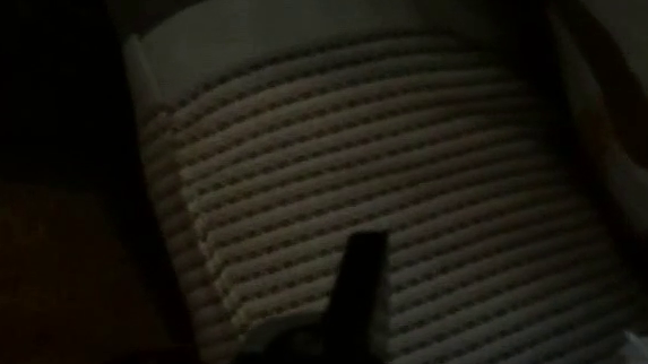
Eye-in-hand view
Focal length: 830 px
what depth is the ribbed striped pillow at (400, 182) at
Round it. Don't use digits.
thirty-one centimetres
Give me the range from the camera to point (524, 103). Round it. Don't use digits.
thirty-four centimetres
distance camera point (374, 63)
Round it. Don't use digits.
thirty-one centimetres
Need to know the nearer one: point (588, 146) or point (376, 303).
point (376, 303)
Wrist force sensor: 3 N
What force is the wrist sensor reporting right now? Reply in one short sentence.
The wrist force sensor reads 3 N.
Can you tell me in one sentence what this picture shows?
A dimly lit close view of a pale, ribbed, cushion-like fabric item with rows of dark marks, with a dark gripper part at the bottom.
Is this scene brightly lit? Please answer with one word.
No
